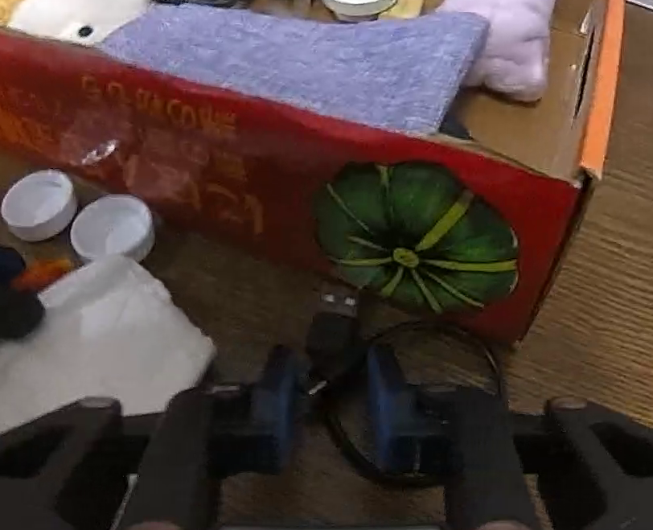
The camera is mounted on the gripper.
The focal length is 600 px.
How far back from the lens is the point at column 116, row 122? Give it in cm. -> ~17.3 centimetres
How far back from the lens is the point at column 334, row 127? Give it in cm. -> ~13.6 centimetres
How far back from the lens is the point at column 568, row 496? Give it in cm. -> ~7.4 centimetres
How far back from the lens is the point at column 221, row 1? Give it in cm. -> ~28.4 centimetres
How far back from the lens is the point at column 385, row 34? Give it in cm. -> ~22.4 centimetres
